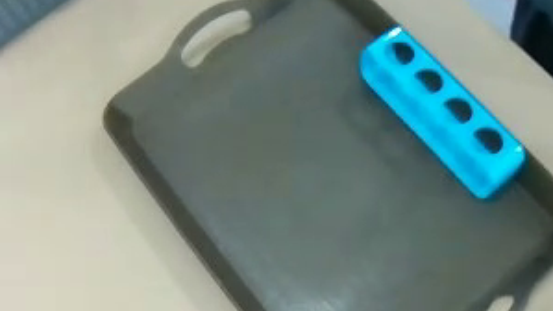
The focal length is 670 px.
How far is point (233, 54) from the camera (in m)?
0.671
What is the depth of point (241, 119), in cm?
64.2
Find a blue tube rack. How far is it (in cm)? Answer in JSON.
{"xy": [439, 115], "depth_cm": 57.7}
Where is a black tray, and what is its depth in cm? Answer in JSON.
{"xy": [315, 250], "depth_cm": 58.9}
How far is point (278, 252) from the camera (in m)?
0.588
